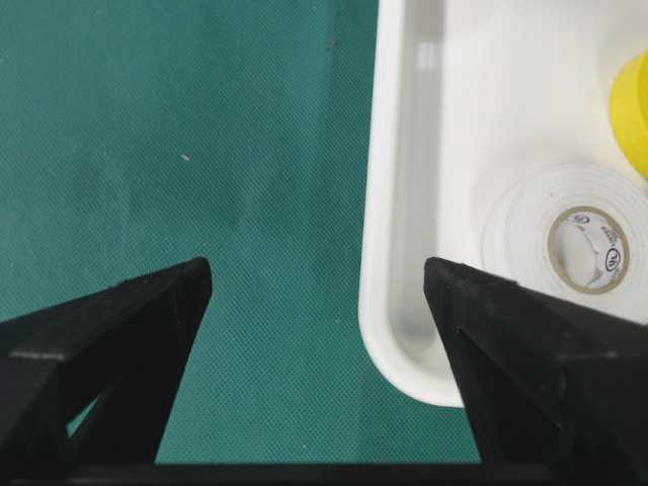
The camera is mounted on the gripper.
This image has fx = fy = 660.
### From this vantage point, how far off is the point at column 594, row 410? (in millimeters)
Approximately 78 mm.

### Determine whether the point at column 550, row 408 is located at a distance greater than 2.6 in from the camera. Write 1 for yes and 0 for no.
1

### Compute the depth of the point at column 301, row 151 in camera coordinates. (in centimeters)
Estimated at 28.1 cm.

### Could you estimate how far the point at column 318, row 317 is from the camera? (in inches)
Looks like 10.5 in.

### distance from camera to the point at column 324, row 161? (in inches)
It's 11.1 in away.

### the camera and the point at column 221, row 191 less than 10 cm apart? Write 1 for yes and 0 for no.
0

